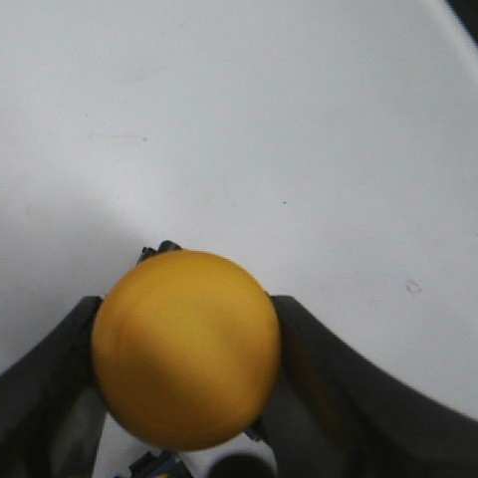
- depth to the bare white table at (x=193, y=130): 212 mm
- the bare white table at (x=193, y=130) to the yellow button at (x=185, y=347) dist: 132 mm
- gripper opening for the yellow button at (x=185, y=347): 39 mm
